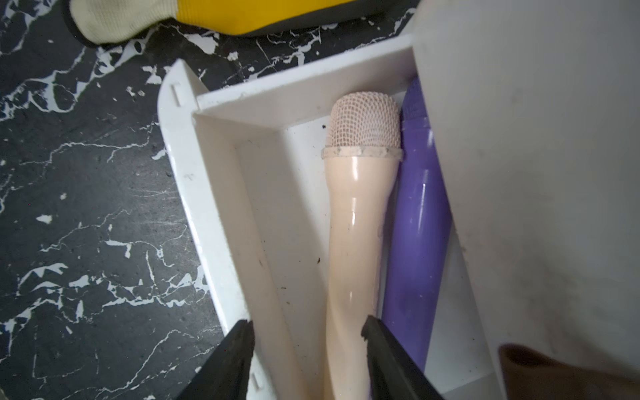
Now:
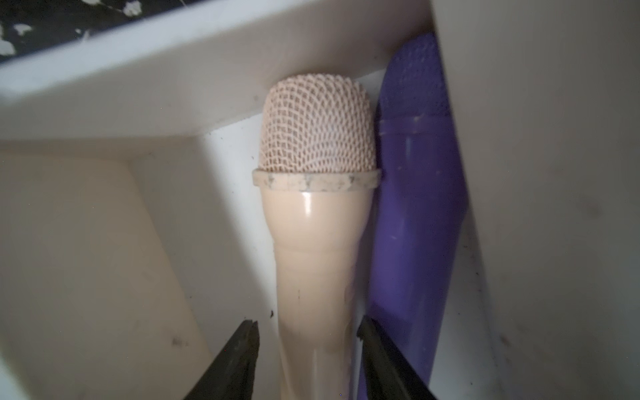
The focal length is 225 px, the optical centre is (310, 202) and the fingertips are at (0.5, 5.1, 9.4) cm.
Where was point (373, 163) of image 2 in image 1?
[399, 145]
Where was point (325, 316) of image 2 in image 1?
[365, 243]
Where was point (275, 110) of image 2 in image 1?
[342, 111]
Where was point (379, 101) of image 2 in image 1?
[402, 109]
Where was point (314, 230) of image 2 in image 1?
[362, 182]
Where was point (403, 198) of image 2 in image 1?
[416, 170]
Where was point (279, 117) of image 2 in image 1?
[345, 115]
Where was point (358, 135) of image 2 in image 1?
[391, 126]
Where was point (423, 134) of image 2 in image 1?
[428, 127]
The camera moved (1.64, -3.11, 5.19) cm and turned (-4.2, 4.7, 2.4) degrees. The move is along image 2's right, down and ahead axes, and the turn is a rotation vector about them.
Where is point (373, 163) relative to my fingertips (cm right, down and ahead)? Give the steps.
Same point in image 1: (399, 145)
Lens distortion: small
Corrected for the turn = (399, 145) rotated by (4.2, -4.7, -2.4) degrees = (377, 126)
Shift in y = 126 - 163 = -37 px
Pixels from centre = 126 - 202 = -76 px
Depth = (focal length * move down - pixels from centre * move ahead) / shift = (225 * (-3.11) - (-76) * 5.19) / (-37) = (-699.75 - (-394.44)) / (-37) = -305.31 / (-37) = 8.3 cm
Right of the camera = (x - centre x) * depth / focal length = (373 - 310) * 8.3 / 225 = 2.3 cm
Down from the camera = (y - centre y) * depth / focal length = (163 - 202) * 8.3 / 225 = -1.4 cm
Offset = (right, down, depth) - fingertips = (2.3, -1.4, 8.3) - (0.5, 5.1, 9.4) = (1.8, -6.5, -1.1) cm
Between the fingers? no
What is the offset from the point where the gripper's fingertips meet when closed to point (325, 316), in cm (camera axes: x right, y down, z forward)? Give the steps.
Same point in image 1: (365, 243)
Lens distortion: small
Corrected for the turn = (365, 243) rotated by (4.2, -4.7, -2.4) degrees = (347, 224)
Shift in y = 224 - 316 = -92 px
Pixels from centre = 224 - 202 = 22 px
Depth = (focal length * move down - pixels from centre * move ahead) / shift = (225 * (-3.11) - 22 * 5.19) / (-92) = (-699.75 - 114.18) / (-92) = -813.93 / (-92) = 8.8 cm
Right of the camera ~ 0.6 cm
Down from the camera ~ 4.2 cm
Offset = (right, down, depth) - fingertips = (0.6, 4.2, 8.8) - (0.5, 5.1, 9.4) = (0.1, -0.9, -0.6) cm
Between the fingers? maybe
